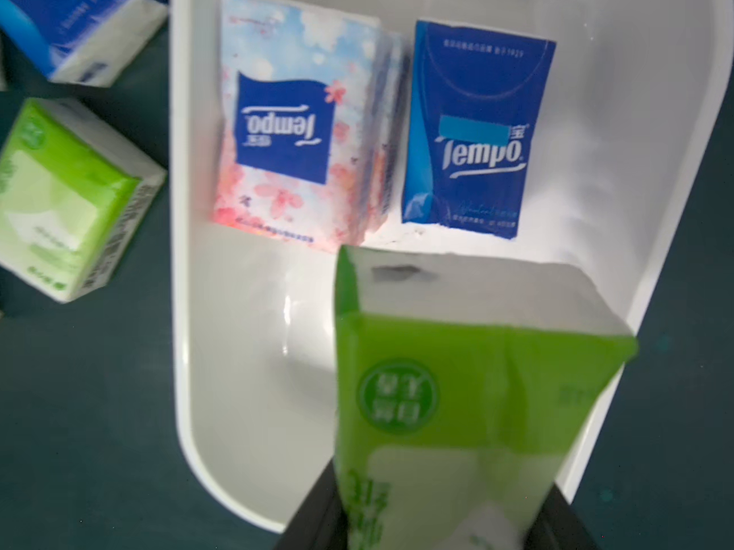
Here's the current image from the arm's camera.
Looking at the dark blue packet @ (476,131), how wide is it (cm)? Around 4.5cm across.
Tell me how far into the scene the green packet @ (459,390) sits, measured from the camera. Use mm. I'd say 53mm.
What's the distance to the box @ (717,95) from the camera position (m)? The box @ (717,95) sits about 0.115m away.
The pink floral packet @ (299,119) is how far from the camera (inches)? About 5.1in from the camera.
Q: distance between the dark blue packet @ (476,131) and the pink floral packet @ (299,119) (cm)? It's about 6.2cm.
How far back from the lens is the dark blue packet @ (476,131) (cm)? The depth is 14.0cm.
